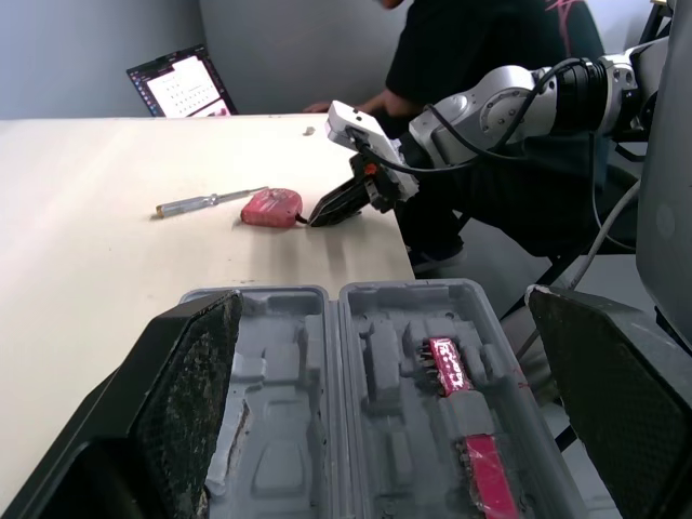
Given pixel [511, 209] and pixel [209, 336], return the one closer to the camera.
Should be pixel [209, 336].

How far off is the laptop located at [185, 85] from pixel [425, 354] (inches)?
Roughly 36 inches.

Find the distance between the laptop located at [185, 85] and the camera. (in inches)
I'd say 38 inches.

Give the depth of pixel [476, 431] relative to the camera. (in inches)
It's roughly 10 inches from the lens.

Give the depth of pixel [213, 412] relative to the camera. (in inches)
I'd estimate 3 inches.

depth check: pixel [539, 214] beyond pixel [332, 261]?
Yep

For this image, determine the depth of pixel [425, 354]. (in inches)
The depth is 12 inches.

What's the as-the-crow-flies distance from pixel [476, 431] to pixel [209, 336] (inches)?
Somewhere around 8 inches.

